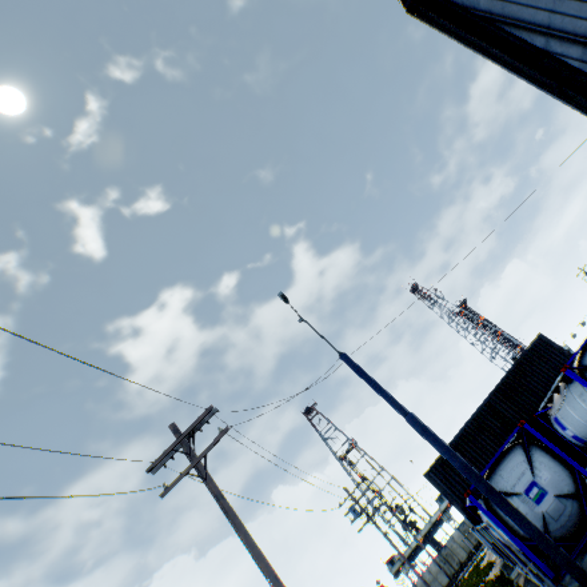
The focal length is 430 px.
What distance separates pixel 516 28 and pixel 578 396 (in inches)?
475

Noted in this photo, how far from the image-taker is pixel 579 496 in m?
11.7

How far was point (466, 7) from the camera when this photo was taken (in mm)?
10218

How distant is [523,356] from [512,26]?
23.0 metres

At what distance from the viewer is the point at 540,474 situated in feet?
40.3

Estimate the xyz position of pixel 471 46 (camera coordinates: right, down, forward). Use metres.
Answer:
(4.85, -6.69, 10.52)

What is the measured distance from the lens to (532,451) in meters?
12.7

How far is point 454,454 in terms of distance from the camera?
10639mm

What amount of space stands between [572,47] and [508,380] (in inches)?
895

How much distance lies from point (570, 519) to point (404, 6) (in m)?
15.4

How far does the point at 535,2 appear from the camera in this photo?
8.71m

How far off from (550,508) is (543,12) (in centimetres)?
1313

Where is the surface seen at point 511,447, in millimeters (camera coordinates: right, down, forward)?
(7013, 4837, 13059)

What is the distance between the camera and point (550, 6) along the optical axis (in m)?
8.52

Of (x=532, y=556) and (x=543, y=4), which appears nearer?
(x=543, y=4)

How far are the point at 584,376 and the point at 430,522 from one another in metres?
61.3

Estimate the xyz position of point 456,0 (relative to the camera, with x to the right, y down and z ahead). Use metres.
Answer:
(4.38, -7.77, 10.30)

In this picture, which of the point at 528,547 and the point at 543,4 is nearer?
the point at 543,4

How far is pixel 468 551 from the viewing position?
178 feet

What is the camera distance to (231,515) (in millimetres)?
11280
